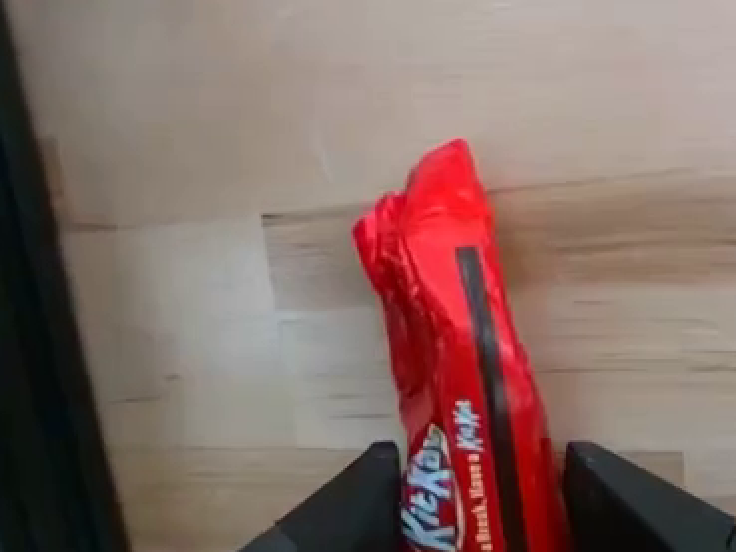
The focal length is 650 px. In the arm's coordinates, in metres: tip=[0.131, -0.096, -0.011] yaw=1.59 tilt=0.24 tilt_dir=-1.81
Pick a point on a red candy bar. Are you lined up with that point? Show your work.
Red candy bar: pixel (467, 419)
Where the gripper would land: (488, 469)
Gap right in the picture: about 0.000 m
Gap up in the picture: about 0.017 m
Picture right, in the arm's axes = (cos(yaw), sin(yaw)) = (cos(1.59), sin(1.59)) = (-0.019, 1.000)
Picture up, in the arm's axes = (-sin(yaw), cos(yaw)) = (-1.000, -0.019)
Move = gap right * picture right + gap up * picture up = 0.000 * (-0.019, 1.000) + 0.017 * (-1.000, -0.019) = (-0.017, 0.000) m
Goal = tip + move = (0.131, -0.096) + (-0.017, 0.000) = (0.114, -0.096) m
Length of the move = sqrt((-0.017)^2 + 0.000^2) = 0.017 m
Lined up (within 0.02 m)? 0.017 < 0.02, so yes
